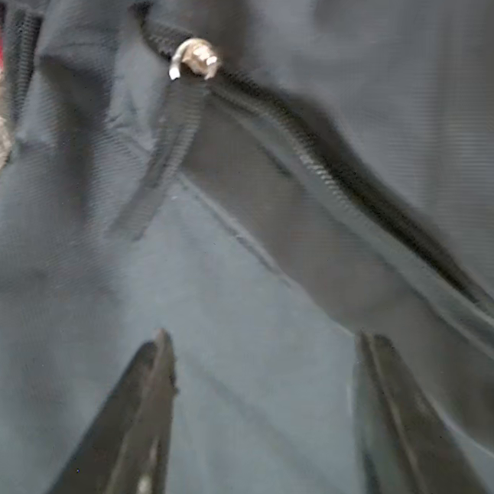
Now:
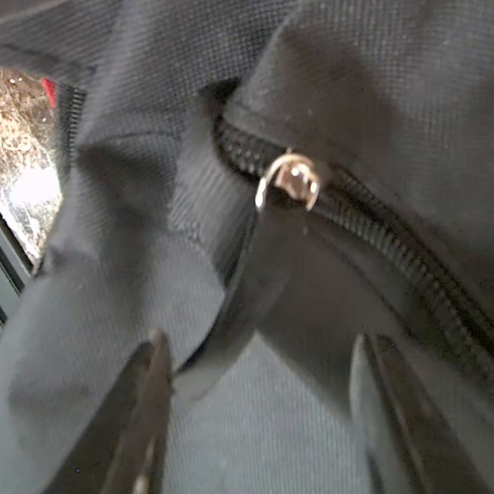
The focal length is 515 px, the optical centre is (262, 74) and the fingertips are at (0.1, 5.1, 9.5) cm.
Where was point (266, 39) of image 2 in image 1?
out of view
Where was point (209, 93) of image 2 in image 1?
[135, 8]
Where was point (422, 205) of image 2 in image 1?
[286, 82]
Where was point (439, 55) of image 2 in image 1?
out of view
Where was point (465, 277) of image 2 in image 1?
[318, 130]
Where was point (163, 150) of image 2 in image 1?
[101, 61]
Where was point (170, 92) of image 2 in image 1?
[107, 15]
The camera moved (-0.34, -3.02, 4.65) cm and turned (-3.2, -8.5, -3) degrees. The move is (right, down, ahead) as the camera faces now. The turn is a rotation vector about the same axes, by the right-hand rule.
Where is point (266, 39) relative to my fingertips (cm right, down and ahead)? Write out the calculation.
In image 1: out of view, so can't triangulate
Estimated depth ≈ 10.8 cm
Right of the camera = (x - centre x) * depth / focal length = (266 - 262) * 10.8 / 515 = 0.1 cm
Down from the camera = (y - centre y) * depth / focal length = (39 - 74) * 10.8 / 515 = -0.7 cm
Offset = (right, down, depth) - fingertips = (0.1, -0.7, 10.8) - (0.1, 5.1, 9.5) = (0.0, -5.8, 1.3) cm
If I closed now, would that point be between the fingertips? no
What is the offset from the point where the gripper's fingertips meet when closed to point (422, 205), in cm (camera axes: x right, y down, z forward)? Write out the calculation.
In image 1: (286, 82)
Lens distortion: small
Corrected for the turn = (286, 82) rotated by (3.2, 8.5, 3) degrees = (364, 56)
Shift in y = 56 - 205 = -149 px
Pixels from centre = 56 - 74 = -18 px
Depth = (focal length * move down - pixels from centre * move ahead) / shift = (515 * (-3.02) - (-18) * 4.65) / (-149) = (-1555.3 - (-83.7)) / (-149) = -1471.6 / (-149) = 9.9 cm
Right of the camera ≈ 3.1 cm
Down from the camera ≈ 2.3 cm
Offset = (right, down, depth) - fingertips = (3.1, 2.3, 9.9) - (0.1, 5.1, 9.5) = (3.0, -2.8, 0.4) cm
If I closed now, would that point be between the fingertips? no
